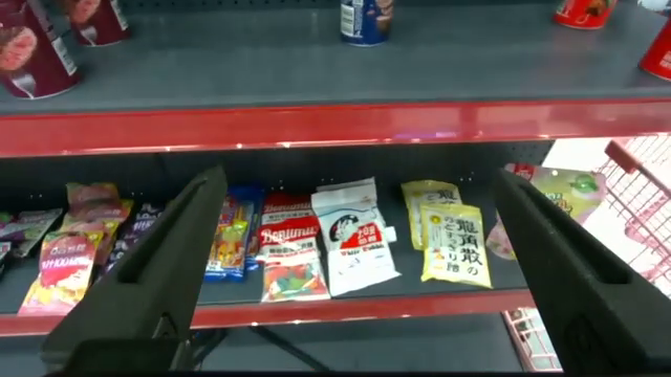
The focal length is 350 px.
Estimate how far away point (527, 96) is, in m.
0.35
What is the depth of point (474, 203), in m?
0.80
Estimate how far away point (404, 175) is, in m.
0.82
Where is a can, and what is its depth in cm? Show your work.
Position in the image: (360, 20)
Edge pixels: (341, 23), (390, 23)
Size in pixels = 390 - 341 = 49 px
True size ~ 6.2 cm
Depth = focal length * true size / size in pixels = 350 * 6.2 / 49 = 44.3 cm
